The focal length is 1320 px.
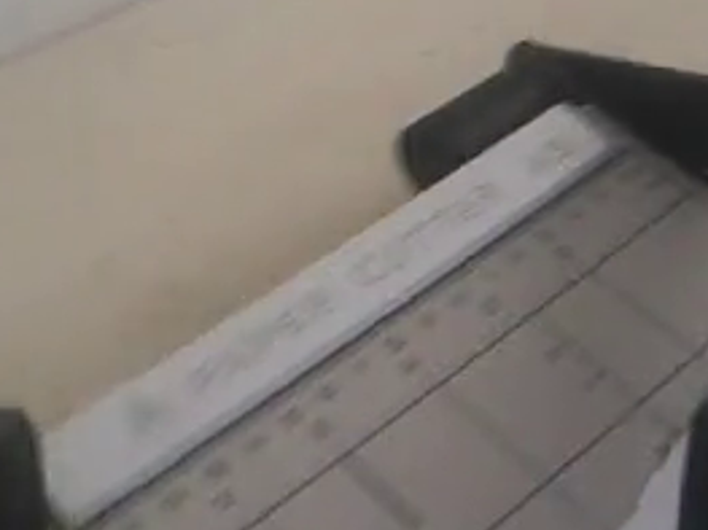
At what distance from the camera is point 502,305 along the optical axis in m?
0.290

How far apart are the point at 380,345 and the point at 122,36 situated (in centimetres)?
15.2

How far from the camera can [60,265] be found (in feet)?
1.084

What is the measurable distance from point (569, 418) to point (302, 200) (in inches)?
4.28

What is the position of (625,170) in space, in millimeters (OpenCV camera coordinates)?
(66, -23, 319)

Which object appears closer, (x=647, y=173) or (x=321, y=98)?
(x=647, y=173)

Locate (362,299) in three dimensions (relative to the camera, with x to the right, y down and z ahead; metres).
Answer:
(0.002, 0.007, 0.280)

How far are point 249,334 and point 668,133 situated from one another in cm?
12.0

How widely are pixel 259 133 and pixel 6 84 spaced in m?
0.071

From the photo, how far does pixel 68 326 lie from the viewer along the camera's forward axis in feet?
1.043

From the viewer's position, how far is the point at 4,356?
0.311 metres

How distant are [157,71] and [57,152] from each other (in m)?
0.041

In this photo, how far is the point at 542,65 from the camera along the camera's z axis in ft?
1.111

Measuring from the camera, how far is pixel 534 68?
338mm

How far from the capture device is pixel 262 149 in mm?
363

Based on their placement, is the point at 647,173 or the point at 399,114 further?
the point at 399,114

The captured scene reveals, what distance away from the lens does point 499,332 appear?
286 millimetres

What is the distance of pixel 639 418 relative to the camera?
277 millimetres

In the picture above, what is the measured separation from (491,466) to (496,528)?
1.4 centimetres

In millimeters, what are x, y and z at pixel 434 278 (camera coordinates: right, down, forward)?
(18, 3, 291)
